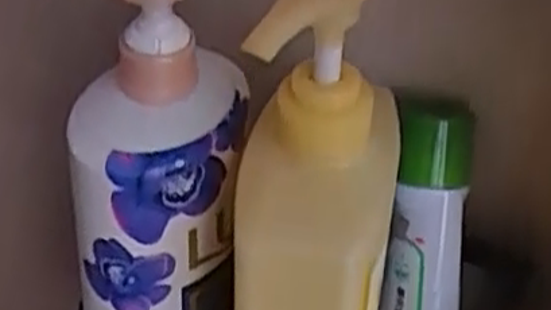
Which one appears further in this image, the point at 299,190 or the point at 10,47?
the point at 10,47

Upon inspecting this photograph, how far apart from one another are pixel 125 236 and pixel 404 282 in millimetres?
176

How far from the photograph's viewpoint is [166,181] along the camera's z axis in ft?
1.249

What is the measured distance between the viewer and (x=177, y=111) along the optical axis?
0.402 metres

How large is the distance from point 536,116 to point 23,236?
1.208 ft

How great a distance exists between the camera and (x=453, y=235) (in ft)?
1.629

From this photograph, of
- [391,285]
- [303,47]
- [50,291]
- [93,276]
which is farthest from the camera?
[50,291]

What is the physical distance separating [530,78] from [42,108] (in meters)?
0.264

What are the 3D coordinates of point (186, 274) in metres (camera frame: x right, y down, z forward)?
(-0.040, 0.053, 0.416)

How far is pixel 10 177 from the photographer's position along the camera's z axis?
0.628 m

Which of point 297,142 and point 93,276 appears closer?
point 297,142

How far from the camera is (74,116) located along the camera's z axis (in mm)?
387

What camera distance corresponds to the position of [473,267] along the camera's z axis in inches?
20.28

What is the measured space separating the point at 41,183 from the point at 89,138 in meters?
0.238

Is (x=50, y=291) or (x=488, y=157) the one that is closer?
(x=488, y=157)

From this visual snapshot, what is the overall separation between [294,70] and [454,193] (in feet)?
0.489

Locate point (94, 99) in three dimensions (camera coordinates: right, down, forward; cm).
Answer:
(-7.6, -2.4, 39.4)

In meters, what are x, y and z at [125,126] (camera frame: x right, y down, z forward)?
(-0.063, -0.012, 0.390)

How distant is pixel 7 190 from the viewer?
640 mm

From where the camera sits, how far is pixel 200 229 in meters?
0.404

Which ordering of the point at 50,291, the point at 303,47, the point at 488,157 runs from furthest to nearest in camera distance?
the point at 50,291, the point at 488,157, the point at 303,47

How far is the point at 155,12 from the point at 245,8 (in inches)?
5.17

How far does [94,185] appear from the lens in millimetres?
378
